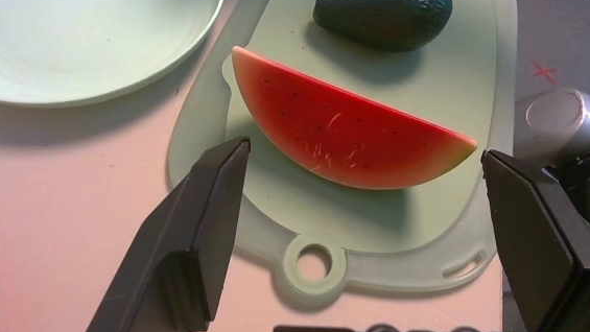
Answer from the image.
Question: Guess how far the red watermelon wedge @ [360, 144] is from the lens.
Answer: 19.4 centimeters

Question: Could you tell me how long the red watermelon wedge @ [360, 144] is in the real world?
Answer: 10.1 centimeters

